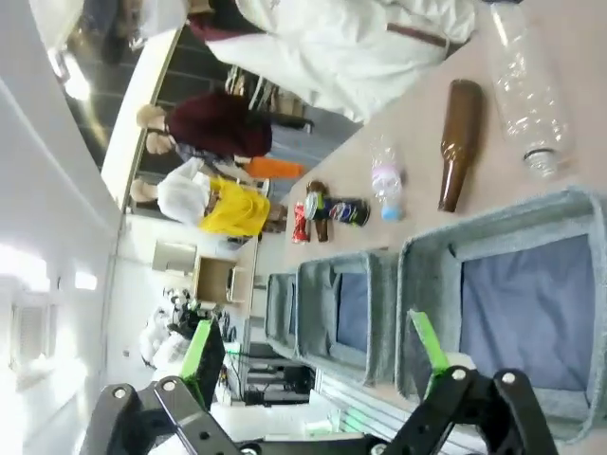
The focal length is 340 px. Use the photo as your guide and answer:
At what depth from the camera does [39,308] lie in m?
2.39

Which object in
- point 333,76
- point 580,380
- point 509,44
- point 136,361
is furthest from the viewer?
point 136,361

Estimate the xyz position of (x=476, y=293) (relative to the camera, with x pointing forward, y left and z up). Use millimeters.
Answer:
(417, -230, -78)

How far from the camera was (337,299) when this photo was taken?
77.0cm

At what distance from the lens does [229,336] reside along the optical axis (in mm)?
2667

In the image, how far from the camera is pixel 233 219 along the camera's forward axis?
259.4 cm

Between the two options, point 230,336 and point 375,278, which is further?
point 230,336

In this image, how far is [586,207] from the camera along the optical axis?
0.25m

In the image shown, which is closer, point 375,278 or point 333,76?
point 375,278

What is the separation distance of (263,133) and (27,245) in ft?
6.92

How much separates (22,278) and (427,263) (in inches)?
116.14

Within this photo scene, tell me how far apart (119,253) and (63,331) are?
211.3 centimetres

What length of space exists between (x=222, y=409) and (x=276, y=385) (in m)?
1.51

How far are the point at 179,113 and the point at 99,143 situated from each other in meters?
3.07

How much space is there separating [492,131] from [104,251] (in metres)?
4.89

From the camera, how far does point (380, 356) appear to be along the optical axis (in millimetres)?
504

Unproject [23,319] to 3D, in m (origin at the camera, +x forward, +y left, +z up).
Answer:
(2.087, 2.306, -0.696)

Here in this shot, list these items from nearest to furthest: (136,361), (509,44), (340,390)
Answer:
1. (509,44)
2. (340,390)
3. (136,361)

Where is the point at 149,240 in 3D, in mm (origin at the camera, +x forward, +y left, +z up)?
(5042, 2437, -82)

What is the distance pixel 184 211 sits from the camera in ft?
7.79

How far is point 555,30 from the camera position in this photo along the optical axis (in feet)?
0.97

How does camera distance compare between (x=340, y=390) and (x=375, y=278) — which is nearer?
(x=375, y=278)

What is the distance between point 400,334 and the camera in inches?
17.25
